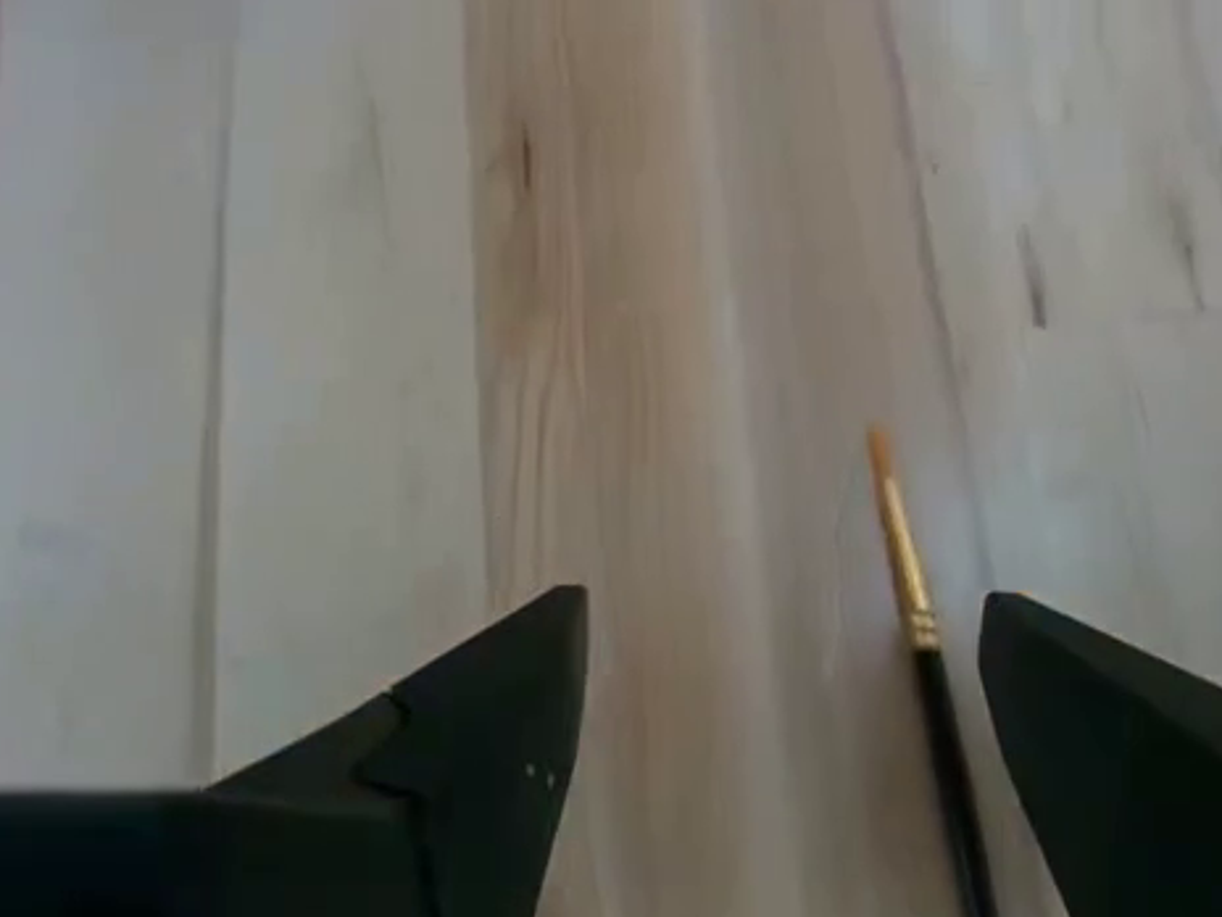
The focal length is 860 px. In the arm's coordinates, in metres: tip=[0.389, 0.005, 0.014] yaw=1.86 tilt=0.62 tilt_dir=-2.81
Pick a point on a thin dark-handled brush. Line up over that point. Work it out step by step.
Thin dark-handled brush: at (920, 646)
Where the gripper would land: (779, 639)
Gap right in the picture ≈ 0.022 m
Gap up in the picture ≈ -0.001 m
Picture right, in the arm's axes = (cos(yaw), sin(yaw)) = (cos(1.86), sin(1.86)) = (-0.285, 0.958)
Picture up, in the arm's axes = (-sin(yaw), cos(yaw)) = (-0.958, -0.285)
Move = gap right * picture right + gap up * picture up = 0.022 * (-0.285, 0.958) + (-0.001) * (-0.958, -0.285) = (-0.005, 0.021) m
Target = tip + move = (0.389, 0.005) + (-0.005, 0.021) = (0.384, 0.026) m
Length of the move = sqrt((-0.005)^2 + 0.021^2) = 0.022 m
Lined up before the move (within 0.02 m)? 0.022 >= 0.02, so no
